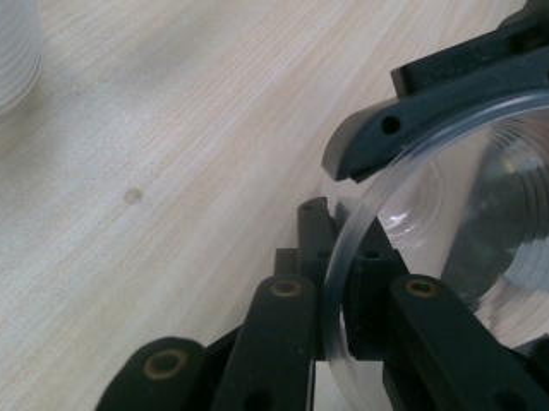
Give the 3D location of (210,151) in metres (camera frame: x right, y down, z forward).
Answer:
(-0.027, -0.023, 0.162)

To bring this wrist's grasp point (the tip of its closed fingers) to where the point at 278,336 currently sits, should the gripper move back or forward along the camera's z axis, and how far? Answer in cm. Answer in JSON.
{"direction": "back", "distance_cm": 5.3}

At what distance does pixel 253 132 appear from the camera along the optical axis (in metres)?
0.17

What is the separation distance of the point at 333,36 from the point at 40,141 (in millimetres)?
159

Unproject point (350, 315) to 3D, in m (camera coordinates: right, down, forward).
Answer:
(0.016, 0.024, 0.078)

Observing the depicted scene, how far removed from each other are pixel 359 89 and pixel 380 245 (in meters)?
0.15

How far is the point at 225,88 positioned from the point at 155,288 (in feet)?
0.31

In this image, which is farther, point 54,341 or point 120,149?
point 120,149

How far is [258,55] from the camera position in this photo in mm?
186

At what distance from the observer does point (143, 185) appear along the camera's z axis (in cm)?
14.6

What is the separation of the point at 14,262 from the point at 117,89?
73 mm

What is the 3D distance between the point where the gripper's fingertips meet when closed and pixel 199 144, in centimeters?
7.6

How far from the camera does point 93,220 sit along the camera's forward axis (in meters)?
0.14

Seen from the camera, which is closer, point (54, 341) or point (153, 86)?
point (54, 341)

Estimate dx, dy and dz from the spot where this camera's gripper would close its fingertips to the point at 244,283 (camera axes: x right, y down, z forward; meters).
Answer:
(-0.029, 0.025, 0.042)

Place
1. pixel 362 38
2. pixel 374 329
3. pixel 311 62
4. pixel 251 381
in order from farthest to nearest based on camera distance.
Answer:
pixel 362 38 → pixel 311 62 → pixel 374 329 → pixel 251 381

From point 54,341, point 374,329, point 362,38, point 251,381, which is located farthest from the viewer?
point 362,38

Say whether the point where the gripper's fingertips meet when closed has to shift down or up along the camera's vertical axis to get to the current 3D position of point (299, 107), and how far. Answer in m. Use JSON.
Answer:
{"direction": "up", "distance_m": 0.058}

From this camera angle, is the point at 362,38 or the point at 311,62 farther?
the point at 362,38

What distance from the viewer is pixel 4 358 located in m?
0.12

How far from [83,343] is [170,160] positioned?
2.87 inches

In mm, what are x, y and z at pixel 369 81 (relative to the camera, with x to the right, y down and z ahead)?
(57, -74, 218)

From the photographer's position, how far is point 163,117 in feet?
0.51

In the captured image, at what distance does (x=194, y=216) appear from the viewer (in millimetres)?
153

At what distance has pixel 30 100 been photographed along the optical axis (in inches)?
5.35

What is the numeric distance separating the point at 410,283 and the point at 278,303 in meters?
0.03

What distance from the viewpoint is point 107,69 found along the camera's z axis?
0.15 meters
